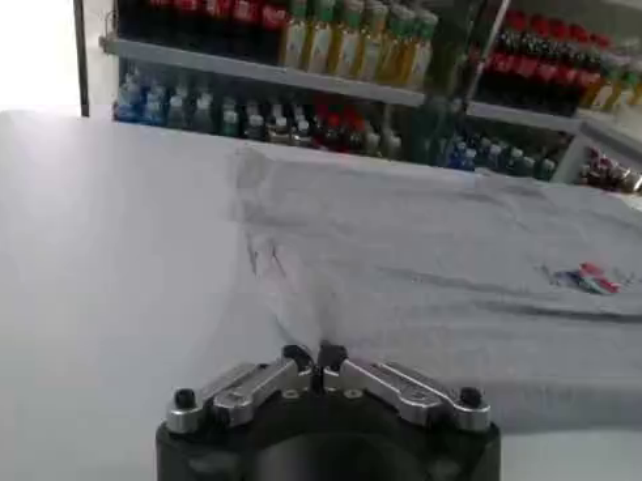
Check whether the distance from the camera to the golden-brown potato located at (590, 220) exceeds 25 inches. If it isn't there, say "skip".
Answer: skip
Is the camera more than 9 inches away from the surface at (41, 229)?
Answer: yes
